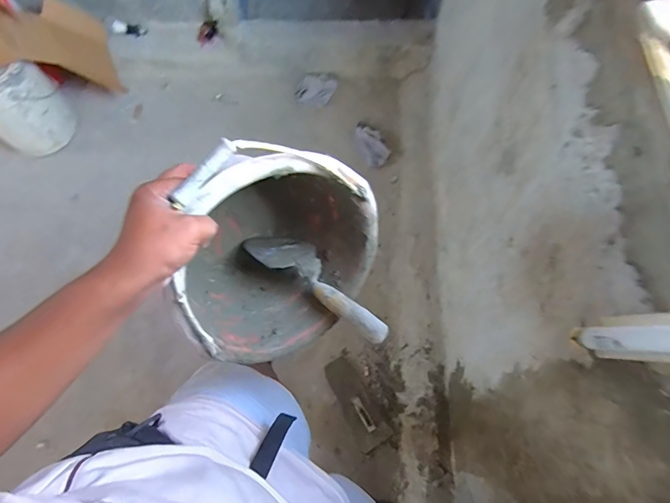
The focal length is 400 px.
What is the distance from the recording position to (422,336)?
53.19 inches

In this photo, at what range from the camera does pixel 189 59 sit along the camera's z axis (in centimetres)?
163.7

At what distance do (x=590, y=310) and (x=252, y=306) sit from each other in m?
0.48

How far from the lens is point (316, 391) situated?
133.5 cm

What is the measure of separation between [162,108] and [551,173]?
1.56 m

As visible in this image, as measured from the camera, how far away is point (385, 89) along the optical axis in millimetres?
1696

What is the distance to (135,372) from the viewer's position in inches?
52.28

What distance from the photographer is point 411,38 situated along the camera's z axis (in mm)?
1558

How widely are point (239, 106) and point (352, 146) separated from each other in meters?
0.52

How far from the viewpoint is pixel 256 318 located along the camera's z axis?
59.6 cm

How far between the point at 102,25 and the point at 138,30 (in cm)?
14.3

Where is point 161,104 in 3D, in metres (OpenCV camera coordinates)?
(-0.725, -0.613, 1.674)

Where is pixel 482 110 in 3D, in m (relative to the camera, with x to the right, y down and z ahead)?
(0.371, -0.355, 1.013)

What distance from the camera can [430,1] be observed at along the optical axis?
1646 millimetres

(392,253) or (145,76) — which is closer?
(392,253)

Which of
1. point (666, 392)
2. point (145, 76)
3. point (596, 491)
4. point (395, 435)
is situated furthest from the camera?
point (145, 76)

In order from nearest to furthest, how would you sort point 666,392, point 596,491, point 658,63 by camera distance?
point 666,392 < point 658,63 < point 596,491

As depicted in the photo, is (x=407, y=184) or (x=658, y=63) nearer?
(x=658, y=63)

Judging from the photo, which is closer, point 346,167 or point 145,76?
point 346,167

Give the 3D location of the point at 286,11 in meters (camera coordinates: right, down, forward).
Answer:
(-0.218, -1.071, 1.792)

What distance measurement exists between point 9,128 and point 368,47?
1.35m

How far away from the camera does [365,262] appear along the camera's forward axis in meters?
0.59

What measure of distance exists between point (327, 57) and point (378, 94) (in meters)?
0.26
